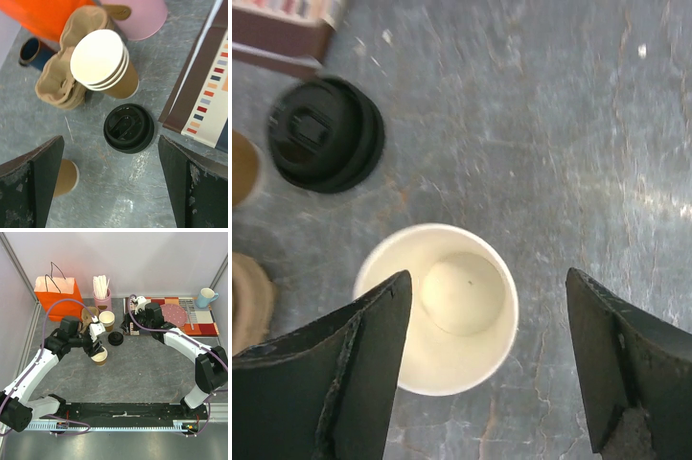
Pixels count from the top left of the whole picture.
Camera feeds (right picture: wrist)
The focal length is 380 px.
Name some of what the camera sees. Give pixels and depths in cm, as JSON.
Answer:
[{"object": "round black lid", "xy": [325, 135], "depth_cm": 28.7}]

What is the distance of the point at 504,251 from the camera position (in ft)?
0.929

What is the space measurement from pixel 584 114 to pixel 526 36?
0.255 feet

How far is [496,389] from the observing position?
27.7 cm

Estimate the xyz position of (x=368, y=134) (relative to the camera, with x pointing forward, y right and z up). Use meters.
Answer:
(0.292, -0.071, 0.072)

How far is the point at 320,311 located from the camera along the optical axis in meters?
0.307

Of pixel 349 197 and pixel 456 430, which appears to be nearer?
pixel 456 430

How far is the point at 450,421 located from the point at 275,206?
0.221 meters

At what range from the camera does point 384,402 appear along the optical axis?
114 millimetres

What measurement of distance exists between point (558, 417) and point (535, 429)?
0.060 feet

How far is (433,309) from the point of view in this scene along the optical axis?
284 millimetres

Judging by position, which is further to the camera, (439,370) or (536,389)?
(536,389)

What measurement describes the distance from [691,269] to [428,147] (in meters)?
0.217

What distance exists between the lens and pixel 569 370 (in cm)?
26.8

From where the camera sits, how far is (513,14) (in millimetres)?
295

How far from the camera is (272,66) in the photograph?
0.330 m

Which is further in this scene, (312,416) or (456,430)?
(456,430)

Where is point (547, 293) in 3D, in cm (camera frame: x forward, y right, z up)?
(27.5, 6.3, -4.7)
